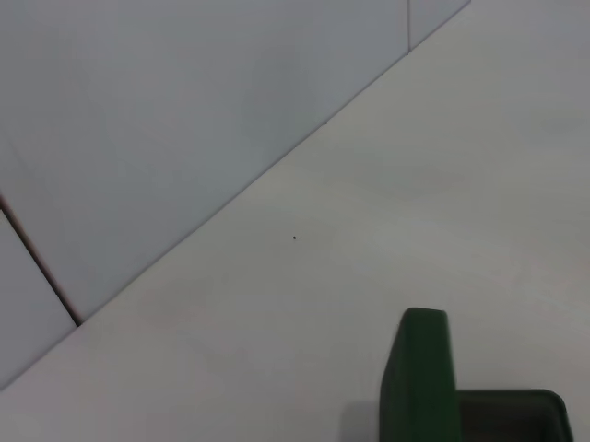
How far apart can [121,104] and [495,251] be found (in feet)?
0.79

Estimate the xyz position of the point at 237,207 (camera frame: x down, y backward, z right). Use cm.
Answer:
(-1.2, -41.9, -3.8)

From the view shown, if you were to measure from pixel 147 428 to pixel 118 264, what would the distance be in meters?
0.12

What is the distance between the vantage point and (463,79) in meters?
0.51

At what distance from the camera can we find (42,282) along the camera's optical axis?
0.34m

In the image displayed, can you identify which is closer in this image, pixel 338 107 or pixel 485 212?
pixel 485 212

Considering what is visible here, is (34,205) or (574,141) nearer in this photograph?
(34,205)

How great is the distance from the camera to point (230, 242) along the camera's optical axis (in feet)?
1.29

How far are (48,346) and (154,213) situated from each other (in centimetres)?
10.7

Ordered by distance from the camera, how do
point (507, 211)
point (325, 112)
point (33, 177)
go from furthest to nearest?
point (325, 112) → point (507, 211) → point (33, 177)

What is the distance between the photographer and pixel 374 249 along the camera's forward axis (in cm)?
36.3

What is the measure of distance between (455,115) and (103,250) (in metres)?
0.29

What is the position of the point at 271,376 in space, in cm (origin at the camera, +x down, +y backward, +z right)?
(8.3, -30.5, -0.9)

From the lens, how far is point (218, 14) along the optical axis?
1.201 ft

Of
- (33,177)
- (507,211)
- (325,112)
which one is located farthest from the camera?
(325,112)

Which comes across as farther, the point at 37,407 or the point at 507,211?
the point at 507,211

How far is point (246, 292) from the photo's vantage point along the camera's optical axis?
35.5 cm

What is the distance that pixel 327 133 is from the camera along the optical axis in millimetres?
475

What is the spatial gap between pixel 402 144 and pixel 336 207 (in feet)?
0.29

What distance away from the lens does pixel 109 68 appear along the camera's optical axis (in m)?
0.32

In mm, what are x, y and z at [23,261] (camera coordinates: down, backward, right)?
(22, -330, -154)

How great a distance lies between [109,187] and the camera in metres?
0.34

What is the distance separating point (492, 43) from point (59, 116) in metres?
0.42
